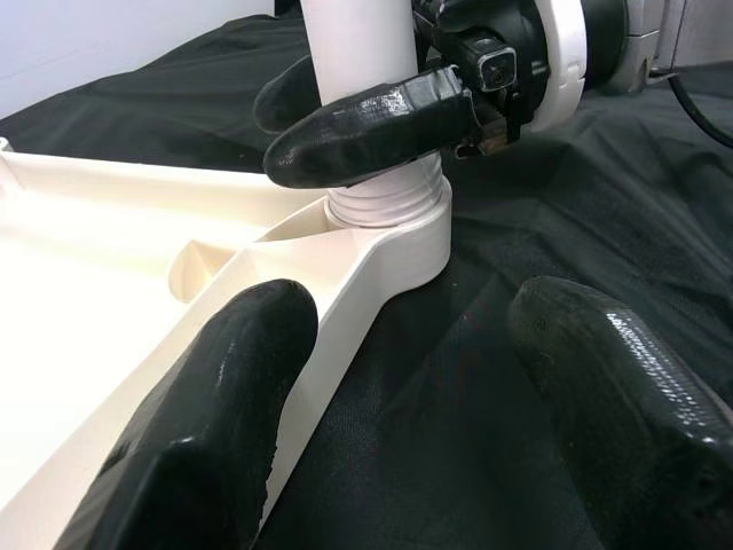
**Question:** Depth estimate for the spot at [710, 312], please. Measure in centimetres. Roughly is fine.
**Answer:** The camera is 17 cm from the spot at [710, 312].

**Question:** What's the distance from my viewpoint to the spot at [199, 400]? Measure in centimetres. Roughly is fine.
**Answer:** About 6 cm.

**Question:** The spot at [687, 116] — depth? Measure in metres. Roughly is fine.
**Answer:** About 0.26 m.

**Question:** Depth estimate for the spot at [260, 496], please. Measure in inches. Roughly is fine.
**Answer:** 3 in or so.

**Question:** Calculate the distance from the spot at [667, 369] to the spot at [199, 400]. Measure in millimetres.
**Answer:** Somewhere around 62 mm.

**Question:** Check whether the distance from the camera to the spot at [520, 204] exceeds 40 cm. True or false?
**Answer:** False

